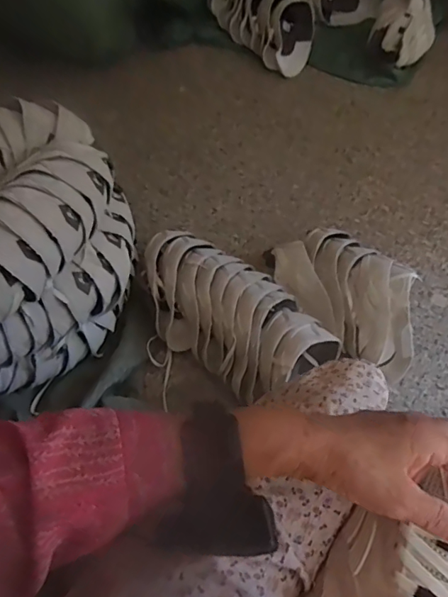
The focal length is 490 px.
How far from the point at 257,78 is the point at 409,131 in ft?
1.571

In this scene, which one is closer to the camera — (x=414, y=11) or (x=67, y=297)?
(x=67, y=297)

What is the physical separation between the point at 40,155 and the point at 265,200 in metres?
0.576

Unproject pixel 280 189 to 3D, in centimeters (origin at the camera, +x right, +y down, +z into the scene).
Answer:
(14.0, -26.8, 122.1)

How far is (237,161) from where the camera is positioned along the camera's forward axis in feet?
4.204

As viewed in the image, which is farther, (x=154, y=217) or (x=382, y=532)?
(x=154, y=217)

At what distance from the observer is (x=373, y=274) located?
88.0 centimetres

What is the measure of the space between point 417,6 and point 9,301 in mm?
1368

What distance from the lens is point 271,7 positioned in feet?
4.806

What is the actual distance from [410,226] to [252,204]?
372mm

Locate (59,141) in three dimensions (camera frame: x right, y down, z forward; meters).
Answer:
(-0.267, -0.254, 0.810)

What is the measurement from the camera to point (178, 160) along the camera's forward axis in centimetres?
131.7

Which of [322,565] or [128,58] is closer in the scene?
[322,565]

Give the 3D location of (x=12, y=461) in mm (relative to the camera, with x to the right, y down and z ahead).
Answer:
(-121, 94, 278)

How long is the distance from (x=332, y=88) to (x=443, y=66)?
34.6 cm

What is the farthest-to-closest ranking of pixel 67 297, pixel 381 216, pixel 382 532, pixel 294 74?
pixel 294 74 > pixel 381 216 > pixel 67 297 > pixel 382 532

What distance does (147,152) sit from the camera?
1.365m

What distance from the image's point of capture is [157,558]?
37.8 cm

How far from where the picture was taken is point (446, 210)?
1144 mm

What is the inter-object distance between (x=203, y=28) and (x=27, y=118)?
3.390 ft

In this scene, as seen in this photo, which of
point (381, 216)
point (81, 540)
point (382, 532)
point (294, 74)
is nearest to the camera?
point (81, 540)

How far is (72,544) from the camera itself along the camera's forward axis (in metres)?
0.313

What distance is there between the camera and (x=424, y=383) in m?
0.899
